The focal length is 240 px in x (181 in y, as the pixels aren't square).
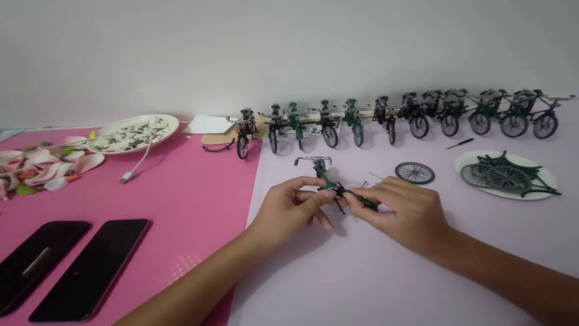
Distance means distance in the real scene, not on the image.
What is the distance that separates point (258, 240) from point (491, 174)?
0.41 meters

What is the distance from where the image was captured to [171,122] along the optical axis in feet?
2.12

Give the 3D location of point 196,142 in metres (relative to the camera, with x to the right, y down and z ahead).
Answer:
(-0.230, -0.069, 0.602)

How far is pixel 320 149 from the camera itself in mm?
524

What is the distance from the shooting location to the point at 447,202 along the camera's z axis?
37.8 centimetres

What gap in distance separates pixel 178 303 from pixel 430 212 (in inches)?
11.20

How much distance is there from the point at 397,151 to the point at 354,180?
0.15 meters

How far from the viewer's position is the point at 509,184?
382 mm

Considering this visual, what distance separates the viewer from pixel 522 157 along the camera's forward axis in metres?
0.44

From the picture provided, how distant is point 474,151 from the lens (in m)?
0.46

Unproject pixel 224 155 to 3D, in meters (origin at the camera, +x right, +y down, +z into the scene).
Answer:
(-0.146, -0.023, 0.550)

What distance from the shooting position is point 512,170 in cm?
39.2

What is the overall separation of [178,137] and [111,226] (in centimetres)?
30.6

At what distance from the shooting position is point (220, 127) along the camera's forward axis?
0.62 metres

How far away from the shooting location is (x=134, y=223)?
58.8cm

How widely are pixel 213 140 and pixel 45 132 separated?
567 mm

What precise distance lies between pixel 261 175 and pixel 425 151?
348 millimetres

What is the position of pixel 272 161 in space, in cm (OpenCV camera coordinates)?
(-3.6, -0.6, 51.5)
